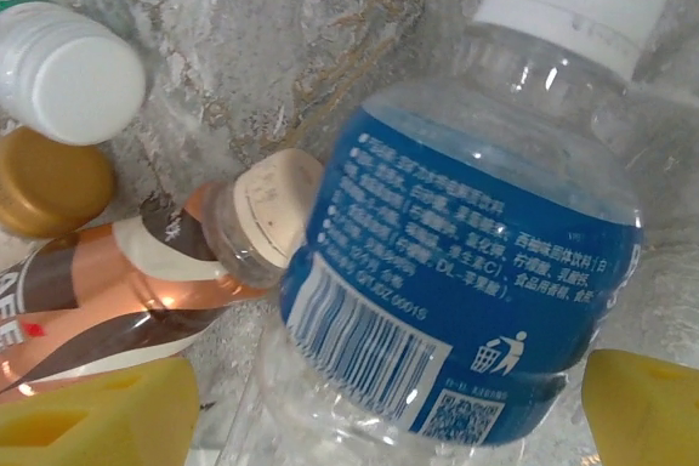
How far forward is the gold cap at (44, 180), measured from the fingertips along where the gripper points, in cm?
7.9 cm
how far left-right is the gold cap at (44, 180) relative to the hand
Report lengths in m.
left by 0.118 m
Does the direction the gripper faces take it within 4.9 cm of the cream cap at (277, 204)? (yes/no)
yes
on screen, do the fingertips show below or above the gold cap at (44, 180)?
below
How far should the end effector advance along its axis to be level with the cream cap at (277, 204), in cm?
4.1 cm
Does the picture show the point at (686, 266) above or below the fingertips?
above
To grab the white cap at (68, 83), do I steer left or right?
left
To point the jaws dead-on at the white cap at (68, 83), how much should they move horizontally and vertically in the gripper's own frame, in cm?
left by 9.9 cm, up by 4.2 cm
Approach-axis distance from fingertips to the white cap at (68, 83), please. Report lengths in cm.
7.8 cm
